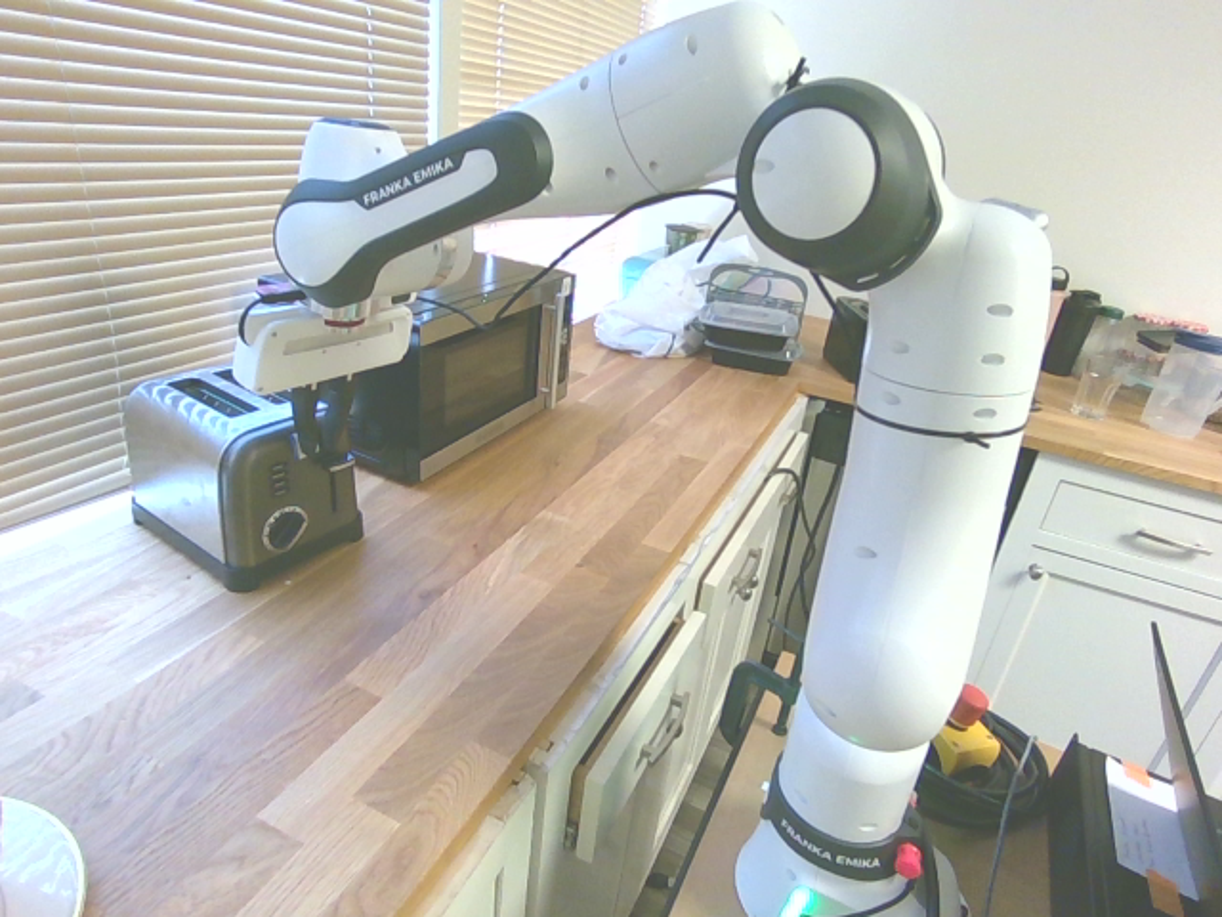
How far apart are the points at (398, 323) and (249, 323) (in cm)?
17.5
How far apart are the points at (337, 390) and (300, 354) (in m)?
0.09
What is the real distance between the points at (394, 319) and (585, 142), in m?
0.39
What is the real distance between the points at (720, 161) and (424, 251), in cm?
27.0
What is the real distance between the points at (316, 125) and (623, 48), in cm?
31.1
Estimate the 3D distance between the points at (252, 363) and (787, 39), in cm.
53.1
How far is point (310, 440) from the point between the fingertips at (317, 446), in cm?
3.2
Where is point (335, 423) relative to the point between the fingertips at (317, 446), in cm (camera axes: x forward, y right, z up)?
-0.6, 2.1, 2.5
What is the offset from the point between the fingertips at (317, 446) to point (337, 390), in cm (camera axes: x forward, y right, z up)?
-2.3, 3.0, 6.0
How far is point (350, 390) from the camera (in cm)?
83.6
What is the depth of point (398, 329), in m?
0.84
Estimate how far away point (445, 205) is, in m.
0.54
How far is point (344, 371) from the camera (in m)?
0.81
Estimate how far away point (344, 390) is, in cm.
82.9
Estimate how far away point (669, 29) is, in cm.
49.6
